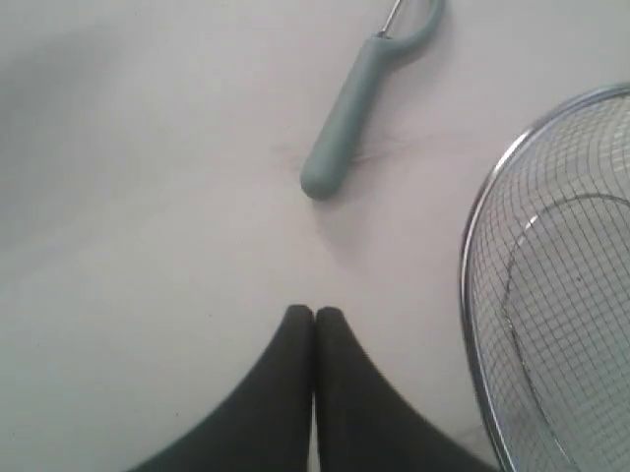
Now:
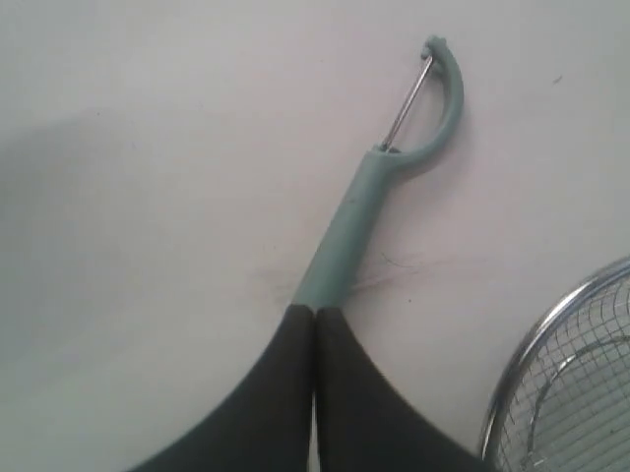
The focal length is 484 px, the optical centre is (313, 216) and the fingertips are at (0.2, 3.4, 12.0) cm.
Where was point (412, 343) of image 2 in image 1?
[406, 207]
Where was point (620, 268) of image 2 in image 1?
[571, 105]
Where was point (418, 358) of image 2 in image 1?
[411, 219]
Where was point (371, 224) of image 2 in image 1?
[370, 102]
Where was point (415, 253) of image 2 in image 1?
[409, 129]
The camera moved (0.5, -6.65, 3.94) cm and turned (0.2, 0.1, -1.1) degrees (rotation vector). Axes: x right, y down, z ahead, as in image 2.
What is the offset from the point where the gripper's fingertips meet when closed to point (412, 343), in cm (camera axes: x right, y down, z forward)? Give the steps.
Match in image 1: (406, 207)
Lens distortion: small
Corrected for the turn = (406, 207) rotated by (-0.2, -0.1, 1.1) degrees = (405, 210)
Disparity in y = 210 - 343 = -133 px
Pixels from centre = 210 - 216 = -6 px
Depth = (focal length · move down - pixels from centre · move ahead) / disparity = (484 · (-6.65) - (-6) · 3.94) / (-133) = (-3218.6 - (-23.64)) / (-133) = -3194.96 / (-133) = 24.0 cm
Right of the camera = (x - centre x) · depth / focal length = (412 - 313) · 24.0 / 484 = 4.9 cm
Down from the camera = (y - centre y) · depth / focal length = (343 - 216) · 24.0 / 484 = 6.3 cm
Offset = (right, down, depth) - fingertips = (4.9, 6.3, 24.0) - (0.2, 3.4, 12.0) = (4.7, 2.9, 12.0) cm
Between the fingers? no
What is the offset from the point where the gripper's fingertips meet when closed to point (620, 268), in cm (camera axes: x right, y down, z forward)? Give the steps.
Match in image 1: (571, 105)
Lens distortion: small
Corrected for the turn = (571, 105) rotated by (-0.2, -0.1, 1.1) degrees = (572, 112)
Disparity in y = 112 - 268 = -156 px
Pixels from centre = 112 - 216 = -104 px
Depth = (focal length · move down - pixels from centre · move ahead) / disparity = (484 · (-6.65) - (-104) · 3.94) / (-156) = (-3218.6 - (-409.76)) / (-156) = -2808.84 / (-156) = 18.0 cm
Right of the camera = (x - centre x) · depth / focal length = (620 - 313) · 18.0 / 484 = 11.4 cm
Down from the camera = (y - centre y) · depth / focal length = (268 - 216) · 18.0 / 484 = 1.9 cm
Offset = (right, down, depth) - fingertips = (11.4, 1.9, 18.0) - (0.2, 3.4, 12.0) = (11.2, -1.5, 6.0) cm
Between the fingers? no
